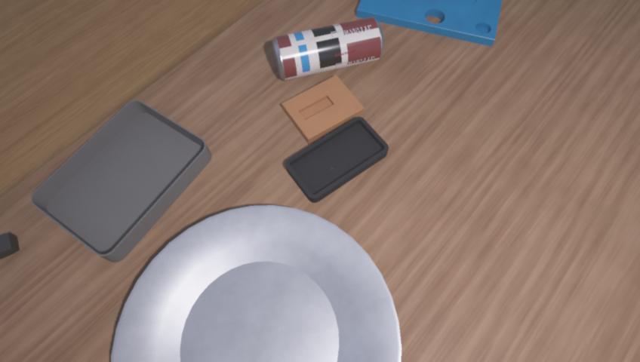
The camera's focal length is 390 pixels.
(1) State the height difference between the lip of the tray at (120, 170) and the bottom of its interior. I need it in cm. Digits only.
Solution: 2.4
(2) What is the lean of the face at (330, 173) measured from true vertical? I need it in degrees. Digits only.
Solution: 90
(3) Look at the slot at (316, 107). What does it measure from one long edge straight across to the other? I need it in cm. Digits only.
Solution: 1.6
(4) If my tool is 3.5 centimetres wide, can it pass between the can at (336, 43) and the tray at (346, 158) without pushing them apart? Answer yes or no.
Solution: Yes.
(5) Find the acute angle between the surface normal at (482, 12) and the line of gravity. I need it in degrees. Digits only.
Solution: 0
